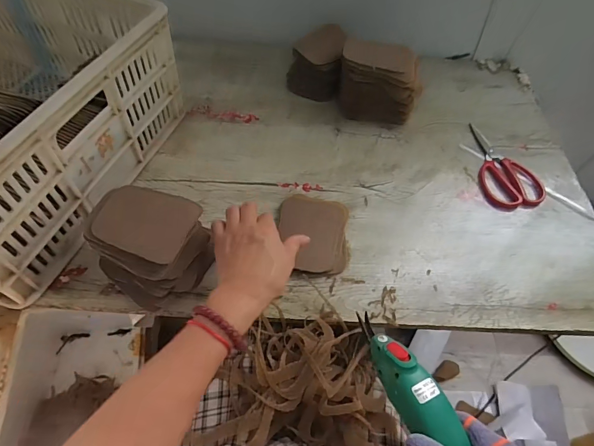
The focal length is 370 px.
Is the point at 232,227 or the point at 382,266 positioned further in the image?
the point at 382,266

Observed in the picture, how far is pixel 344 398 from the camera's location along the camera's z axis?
459mm

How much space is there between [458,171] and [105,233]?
0.56 metres

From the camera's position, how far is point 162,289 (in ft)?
1.42

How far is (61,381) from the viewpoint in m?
0.90

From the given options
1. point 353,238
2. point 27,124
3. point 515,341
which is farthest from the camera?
point 515,341

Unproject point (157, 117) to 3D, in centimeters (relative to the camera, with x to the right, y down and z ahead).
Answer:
(-23.1, -17.5, 60.7)

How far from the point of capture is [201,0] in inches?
31.23

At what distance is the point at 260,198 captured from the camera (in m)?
0.58

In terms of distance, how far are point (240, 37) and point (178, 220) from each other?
1.972 ft

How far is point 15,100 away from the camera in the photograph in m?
0.53

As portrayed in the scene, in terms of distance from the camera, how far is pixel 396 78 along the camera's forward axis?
61.0cm

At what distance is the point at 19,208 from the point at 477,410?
1051 mm

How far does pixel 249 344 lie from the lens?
0.46m

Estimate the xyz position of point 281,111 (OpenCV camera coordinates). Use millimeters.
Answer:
(-31, -215, 704)

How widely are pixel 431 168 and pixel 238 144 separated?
33.9cm

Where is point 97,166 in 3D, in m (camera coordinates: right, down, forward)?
(-0.275, -0.077, 0.503)

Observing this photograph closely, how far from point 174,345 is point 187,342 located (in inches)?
0.57

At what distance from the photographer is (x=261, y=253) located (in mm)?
390

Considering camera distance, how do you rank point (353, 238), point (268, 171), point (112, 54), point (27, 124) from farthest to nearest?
point (268, 171)
point (353, 238)
point (112, 54)
point (27, 124)

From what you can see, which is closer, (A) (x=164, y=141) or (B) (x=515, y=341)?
(A) (x=164, y=141)

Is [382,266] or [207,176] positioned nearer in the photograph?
[382,266]

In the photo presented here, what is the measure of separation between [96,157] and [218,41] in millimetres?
480
